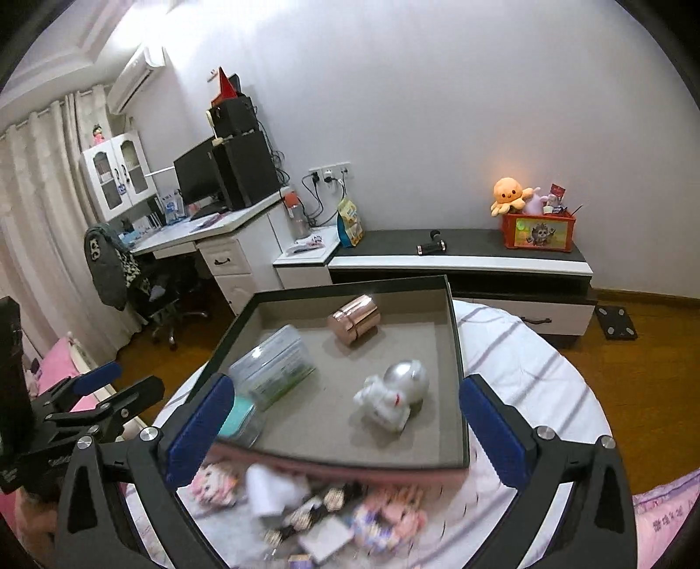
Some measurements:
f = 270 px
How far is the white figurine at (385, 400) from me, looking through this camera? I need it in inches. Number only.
8.4
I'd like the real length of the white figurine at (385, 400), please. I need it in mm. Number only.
67
